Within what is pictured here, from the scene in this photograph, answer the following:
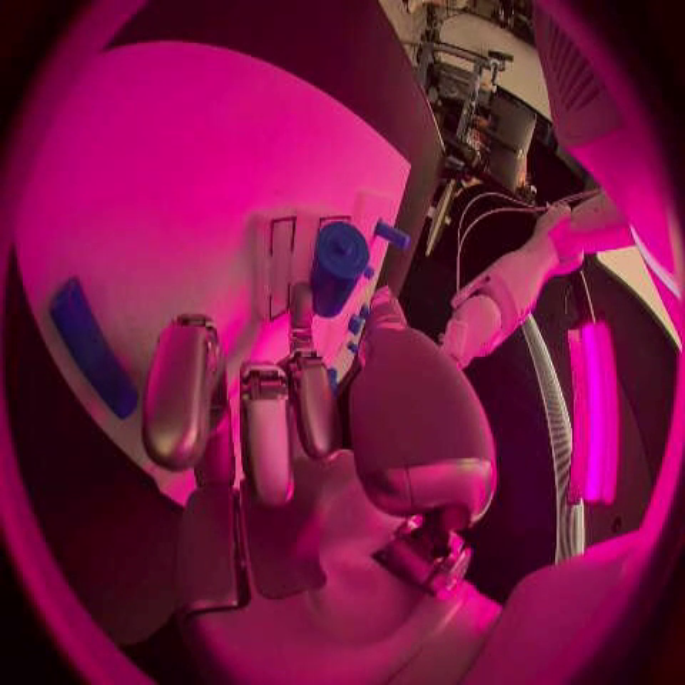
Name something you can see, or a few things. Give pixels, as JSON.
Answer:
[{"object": "flat blue bar", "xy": [89, 347]}]

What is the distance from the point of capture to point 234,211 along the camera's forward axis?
8.2 cm

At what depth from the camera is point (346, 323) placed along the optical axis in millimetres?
290

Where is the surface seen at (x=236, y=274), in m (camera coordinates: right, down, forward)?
(-0.059, -0.031, 0.101)

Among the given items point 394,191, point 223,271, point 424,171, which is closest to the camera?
point 223,271

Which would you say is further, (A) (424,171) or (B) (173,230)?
(A) (424,171)

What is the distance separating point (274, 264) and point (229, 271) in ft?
0.09

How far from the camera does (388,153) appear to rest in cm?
18.1

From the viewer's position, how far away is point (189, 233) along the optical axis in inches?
2.64

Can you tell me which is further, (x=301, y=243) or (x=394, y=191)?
(x=394, y=191)

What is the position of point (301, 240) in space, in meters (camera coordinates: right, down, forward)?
(-0.023, -0.052, 0.117)

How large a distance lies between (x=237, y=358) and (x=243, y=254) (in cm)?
6.1

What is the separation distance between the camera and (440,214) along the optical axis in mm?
1285

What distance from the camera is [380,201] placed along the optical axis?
0.22 m

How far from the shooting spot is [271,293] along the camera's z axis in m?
0.12

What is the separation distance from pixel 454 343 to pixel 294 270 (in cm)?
30.1

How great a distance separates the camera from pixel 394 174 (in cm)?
21.7

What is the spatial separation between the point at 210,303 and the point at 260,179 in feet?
0.20
